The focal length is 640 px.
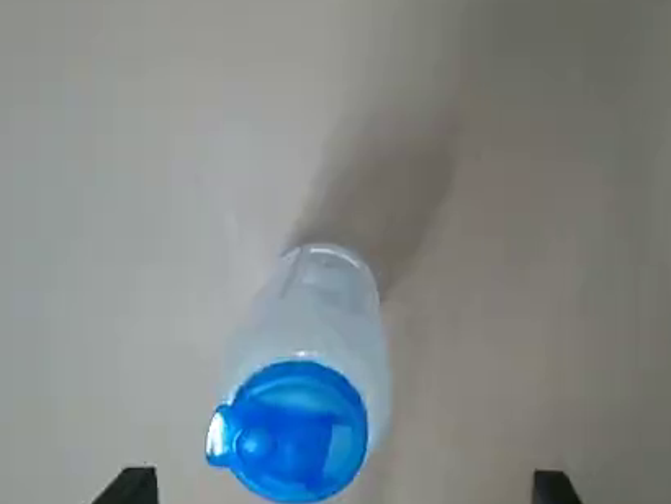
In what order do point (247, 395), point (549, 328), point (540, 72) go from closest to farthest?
point (247, 395) < point (540, 72) < point (549, 328)

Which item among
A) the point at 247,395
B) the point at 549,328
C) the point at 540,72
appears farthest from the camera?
the point at 549,328

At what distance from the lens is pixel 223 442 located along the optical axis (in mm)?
272

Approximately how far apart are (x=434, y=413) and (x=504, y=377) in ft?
0.213

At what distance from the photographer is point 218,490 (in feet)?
1.719

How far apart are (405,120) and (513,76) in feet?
0.287

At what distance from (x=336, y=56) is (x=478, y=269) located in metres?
0.193

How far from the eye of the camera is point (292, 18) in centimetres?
46.4

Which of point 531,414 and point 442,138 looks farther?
point 531,414

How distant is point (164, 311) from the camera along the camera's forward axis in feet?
1.640

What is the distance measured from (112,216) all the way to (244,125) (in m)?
0.121

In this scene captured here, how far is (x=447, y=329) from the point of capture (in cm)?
50.2

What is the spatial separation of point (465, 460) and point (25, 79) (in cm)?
44.8

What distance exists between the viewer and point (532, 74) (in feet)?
1.541

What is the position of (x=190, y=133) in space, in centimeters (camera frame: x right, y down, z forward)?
(-10.5, -8.7, 47.8)

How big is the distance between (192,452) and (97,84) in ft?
0.959

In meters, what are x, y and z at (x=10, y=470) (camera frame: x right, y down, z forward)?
(-0.261, 0.177, 0.522)

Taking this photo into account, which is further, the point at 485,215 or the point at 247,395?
the point at 485,215

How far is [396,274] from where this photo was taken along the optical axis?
1.623 feet

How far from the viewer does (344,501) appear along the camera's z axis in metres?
0.524

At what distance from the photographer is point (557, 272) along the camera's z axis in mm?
495

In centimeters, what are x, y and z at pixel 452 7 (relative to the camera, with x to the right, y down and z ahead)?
(8.5, -17.8, 46.1)

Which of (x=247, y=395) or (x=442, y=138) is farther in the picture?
(x=442, y=138)
